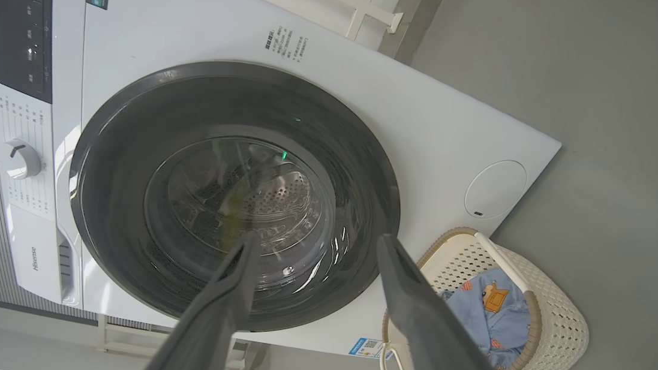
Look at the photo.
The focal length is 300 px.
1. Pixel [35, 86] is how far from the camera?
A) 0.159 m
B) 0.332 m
B)
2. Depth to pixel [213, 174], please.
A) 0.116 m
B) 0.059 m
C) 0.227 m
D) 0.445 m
D)
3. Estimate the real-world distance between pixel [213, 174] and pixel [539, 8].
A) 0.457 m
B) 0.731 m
B)
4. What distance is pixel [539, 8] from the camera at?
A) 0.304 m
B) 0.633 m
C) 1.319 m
B)
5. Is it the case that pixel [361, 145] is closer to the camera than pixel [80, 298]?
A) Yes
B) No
A)
